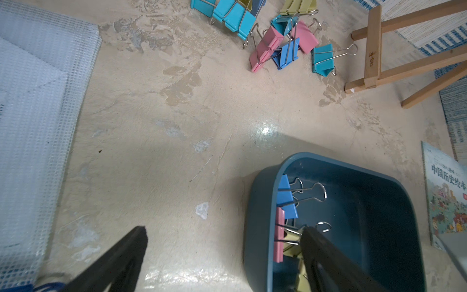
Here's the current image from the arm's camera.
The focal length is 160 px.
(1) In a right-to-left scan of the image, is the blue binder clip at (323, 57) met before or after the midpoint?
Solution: before
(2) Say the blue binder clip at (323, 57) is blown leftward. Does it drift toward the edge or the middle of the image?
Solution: the middle
